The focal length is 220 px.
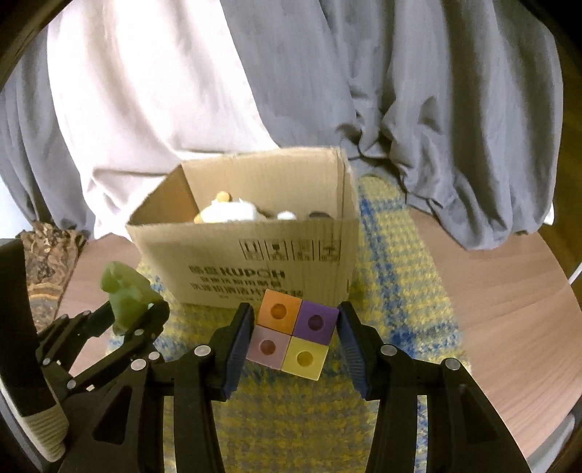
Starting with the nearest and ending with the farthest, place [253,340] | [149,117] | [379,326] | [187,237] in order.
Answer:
[253,340] → [187,237] → [379,326] → [149,117]

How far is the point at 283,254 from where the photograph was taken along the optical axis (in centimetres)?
18.5

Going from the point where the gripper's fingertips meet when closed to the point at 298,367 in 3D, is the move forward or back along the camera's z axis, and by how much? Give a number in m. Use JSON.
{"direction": "back", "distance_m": 0.030}

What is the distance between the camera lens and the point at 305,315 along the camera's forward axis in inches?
4.29

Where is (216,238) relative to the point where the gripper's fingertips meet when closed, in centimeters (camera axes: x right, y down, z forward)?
(-6.5, -4.6, 5.1)

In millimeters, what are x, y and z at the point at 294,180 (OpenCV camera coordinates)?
(2, -94, 290)

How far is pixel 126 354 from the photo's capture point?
8.8 centimetres

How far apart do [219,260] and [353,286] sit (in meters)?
0.177

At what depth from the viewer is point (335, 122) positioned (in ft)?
1.104

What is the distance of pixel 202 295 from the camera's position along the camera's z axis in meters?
0.262

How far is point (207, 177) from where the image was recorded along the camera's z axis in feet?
0.978

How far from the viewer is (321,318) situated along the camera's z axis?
0.354 feet

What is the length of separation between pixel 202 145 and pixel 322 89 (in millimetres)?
260

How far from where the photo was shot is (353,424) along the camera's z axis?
171 millimetres

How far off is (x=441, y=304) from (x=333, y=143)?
1.095 feet

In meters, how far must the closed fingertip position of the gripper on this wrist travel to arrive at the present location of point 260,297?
0.122

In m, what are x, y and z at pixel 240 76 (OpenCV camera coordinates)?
(-0.100, -0.336, 0.328)

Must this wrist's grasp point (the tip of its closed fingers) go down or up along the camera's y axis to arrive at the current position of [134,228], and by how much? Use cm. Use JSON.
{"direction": "up", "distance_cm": 5.9}

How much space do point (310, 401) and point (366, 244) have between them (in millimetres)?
241

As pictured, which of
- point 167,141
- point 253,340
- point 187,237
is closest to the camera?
point 253,340

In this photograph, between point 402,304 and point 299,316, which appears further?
point 402,304

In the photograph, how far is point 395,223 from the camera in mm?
364

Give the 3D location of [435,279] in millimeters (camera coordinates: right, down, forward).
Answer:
(206, 41, 276)

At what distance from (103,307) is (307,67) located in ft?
1.305

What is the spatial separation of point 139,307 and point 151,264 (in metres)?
0.114

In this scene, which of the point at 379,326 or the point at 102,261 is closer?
the point at 379,326

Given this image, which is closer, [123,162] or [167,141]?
[123,162]
